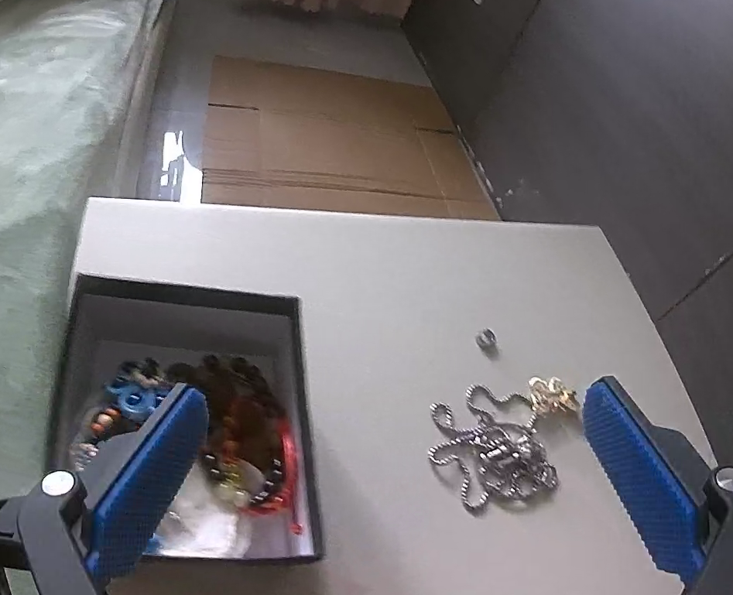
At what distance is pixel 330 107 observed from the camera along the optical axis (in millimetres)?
1175

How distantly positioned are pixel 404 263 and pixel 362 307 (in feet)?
0.171

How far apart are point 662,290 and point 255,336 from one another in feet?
2.403

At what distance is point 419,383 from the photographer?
0.919 ft

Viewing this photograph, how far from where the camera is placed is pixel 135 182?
0.685 m

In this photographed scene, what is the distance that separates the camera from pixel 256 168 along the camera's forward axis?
0.973 meters

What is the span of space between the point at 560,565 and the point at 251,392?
203mm

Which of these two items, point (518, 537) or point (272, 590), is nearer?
point (272, 590)

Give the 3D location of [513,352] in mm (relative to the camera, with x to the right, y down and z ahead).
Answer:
(100, 39, 314)

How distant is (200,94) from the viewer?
105.2cm

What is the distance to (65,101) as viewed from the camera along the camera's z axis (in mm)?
322

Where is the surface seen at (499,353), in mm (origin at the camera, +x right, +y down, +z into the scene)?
(89, 39, 310)

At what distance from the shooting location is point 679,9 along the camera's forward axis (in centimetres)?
57.9

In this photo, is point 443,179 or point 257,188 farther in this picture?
point 443,179

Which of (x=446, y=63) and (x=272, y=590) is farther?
(x=446, y=63)

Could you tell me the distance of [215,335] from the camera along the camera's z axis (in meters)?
0.222

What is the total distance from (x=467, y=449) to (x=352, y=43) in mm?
1487

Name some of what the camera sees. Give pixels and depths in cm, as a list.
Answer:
- black box (188, 305): 20.6 cm
